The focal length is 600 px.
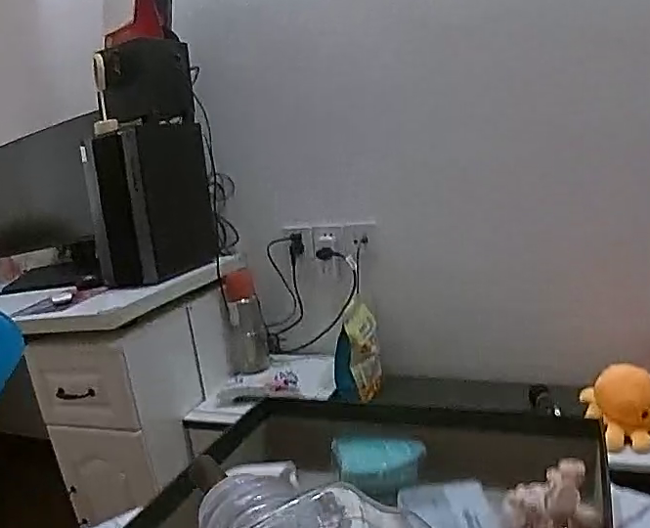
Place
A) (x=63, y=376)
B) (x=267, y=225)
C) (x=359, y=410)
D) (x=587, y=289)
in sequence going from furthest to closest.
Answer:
(x=267, y=225) → (x=587, y=289) → (x=63, y=376) → (x=359, y=410)

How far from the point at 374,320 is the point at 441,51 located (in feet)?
2.17

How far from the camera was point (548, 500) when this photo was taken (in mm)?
307

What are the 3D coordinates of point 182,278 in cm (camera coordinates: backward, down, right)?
(-135.8, 2.5, -32.4)

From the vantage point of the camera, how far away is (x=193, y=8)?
1521 millimetres

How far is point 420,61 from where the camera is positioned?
1344 mm

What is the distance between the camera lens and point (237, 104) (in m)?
1.53

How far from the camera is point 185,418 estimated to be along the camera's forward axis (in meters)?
1.29

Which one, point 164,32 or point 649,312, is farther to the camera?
point 164,32

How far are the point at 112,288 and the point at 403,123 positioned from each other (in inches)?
30.21

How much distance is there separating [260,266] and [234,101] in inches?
17.48

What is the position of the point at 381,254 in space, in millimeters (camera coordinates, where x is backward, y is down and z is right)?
(-1464, -24, 136)

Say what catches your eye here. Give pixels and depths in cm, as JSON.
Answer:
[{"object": "pink box", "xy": [608, 526], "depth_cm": 27.7}, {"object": "white desk", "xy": [114, 360], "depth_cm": 113.4}]

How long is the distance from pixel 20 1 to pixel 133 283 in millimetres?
1214

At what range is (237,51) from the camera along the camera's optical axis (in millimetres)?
1498

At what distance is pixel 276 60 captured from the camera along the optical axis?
146.7 cm

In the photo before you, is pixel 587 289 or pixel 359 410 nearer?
pixel 359 410

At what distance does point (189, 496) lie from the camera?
380 millimetres
